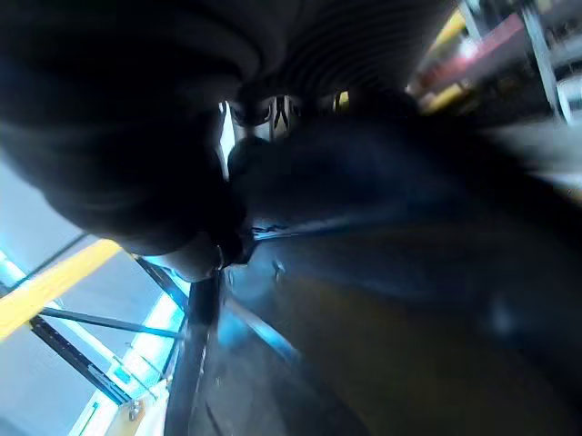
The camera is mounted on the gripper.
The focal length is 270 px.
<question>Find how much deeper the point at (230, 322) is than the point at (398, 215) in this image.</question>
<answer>by 2.2 cm</answer>
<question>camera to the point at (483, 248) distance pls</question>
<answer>Around 8.3 cm.</answer>
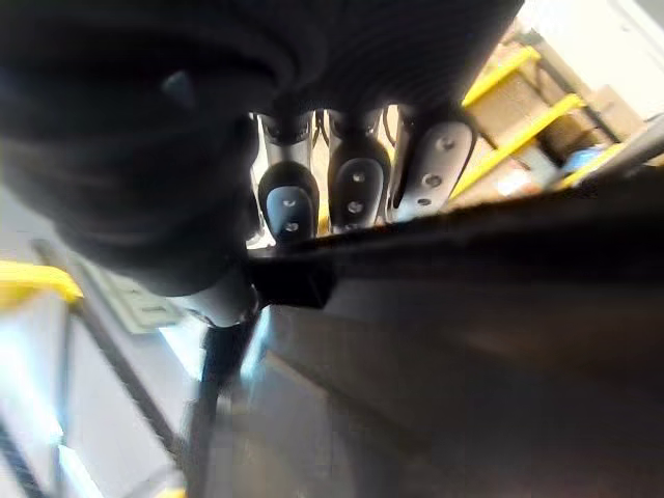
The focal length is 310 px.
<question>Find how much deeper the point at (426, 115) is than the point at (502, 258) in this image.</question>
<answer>by 2.4 cm</answer>
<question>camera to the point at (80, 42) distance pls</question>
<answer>Around 3.9 cm.</answer>
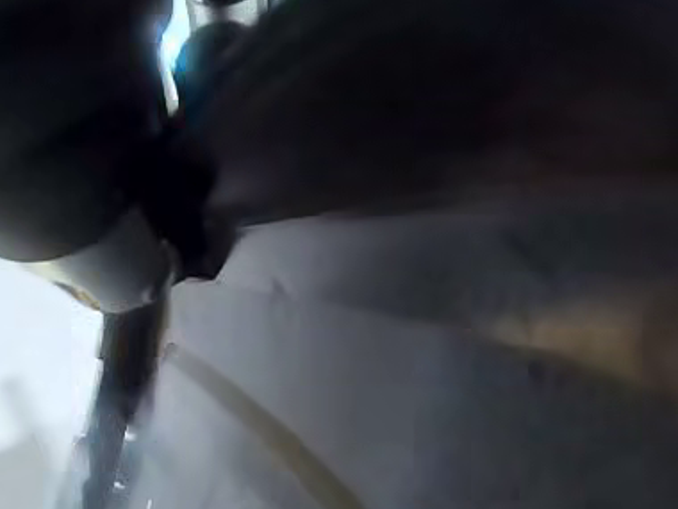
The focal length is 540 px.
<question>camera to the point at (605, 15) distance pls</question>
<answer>Around 6.6 cm.</answer>
